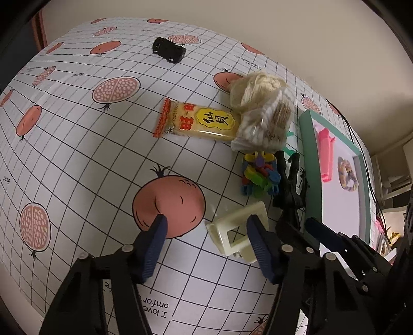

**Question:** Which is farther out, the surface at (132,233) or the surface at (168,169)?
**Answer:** The surface at (168,169)

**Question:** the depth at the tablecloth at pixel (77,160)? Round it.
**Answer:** 13 centimeters

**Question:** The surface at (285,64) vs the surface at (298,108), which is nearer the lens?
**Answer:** The surface at (298,108)

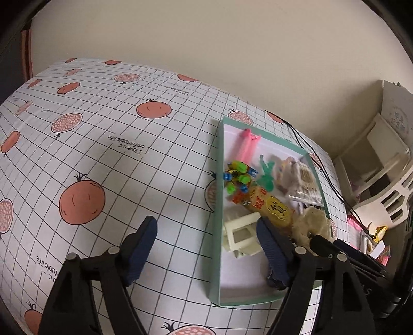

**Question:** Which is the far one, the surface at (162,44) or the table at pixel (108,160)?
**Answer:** The surface at (162,44)

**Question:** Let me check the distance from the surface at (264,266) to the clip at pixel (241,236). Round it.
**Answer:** 7 centimeters

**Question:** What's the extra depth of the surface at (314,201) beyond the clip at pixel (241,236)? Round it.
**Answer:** 6 centimeters

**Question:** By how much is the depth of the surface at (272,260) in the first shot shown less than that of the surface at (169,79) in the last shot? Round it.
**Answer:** 31 centimeters

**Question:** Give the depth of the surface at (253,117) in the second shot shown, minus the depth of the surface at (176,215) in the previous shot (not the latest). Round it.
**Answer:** 26 centimeters

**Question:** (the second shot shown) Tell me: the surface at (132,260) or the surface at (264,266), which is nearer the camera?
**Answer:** The surface at (132,260)

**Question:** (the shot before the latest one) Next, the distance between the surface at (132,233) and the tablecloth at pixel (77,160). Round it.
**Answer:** 10 centimeters

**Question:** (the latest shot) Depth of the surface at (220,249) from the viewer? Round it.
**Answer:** 16 centimeters

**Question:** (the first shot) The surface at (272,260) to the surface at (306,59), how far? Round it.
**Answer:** 46 centimeters

